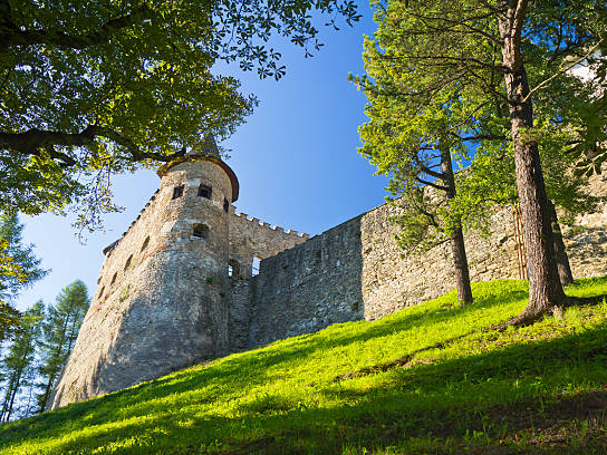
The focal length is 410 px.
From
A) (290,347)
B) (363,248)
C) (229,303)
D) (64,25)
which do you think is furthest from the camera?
(229,303)

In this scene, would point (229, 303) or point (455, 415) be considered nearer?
point (455, 415)

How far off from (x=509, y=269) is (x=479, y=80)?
19.9 feet

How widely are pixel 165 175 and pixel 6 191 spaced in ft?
50.2

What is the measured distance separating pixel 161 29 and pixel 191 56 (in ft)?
2.48

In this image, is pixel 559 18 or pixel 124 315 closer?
pixel 559 18

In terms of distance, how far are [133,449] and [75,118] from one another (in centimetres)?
582

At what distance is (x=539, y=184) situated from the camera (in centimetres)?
736

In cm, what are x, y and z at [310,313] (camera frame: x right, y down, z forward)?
(34, 409, 1940)

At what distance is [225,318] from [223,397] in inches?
519

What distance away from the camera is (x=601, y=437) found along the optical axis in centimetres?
308

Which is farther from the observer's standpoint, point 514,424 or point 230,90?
point 230,90

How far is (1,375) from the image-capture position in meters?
30.2

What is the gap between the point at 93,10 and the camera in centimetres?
601

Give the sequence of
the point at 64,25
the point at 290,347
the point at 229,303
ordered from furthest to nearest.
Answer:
1. the point at 229,303
2. the point at 290,347
3. the point at 64,25

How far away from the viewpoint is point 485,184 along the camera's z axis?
9942mm

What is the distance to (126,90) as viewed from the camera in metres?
7.92

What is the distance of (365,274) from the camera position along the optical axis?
58.2ft

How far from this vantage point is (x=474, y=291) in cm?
1157

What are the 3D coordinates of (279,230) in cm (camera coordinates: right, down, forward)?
(-180, 21, 3068)

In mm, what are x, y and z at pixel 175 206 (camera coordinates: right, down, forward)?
(-6879, -1109, 22096)

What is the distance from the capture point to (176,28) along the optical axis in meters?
7.05

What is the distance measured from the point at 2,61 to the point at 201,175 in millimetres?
16829
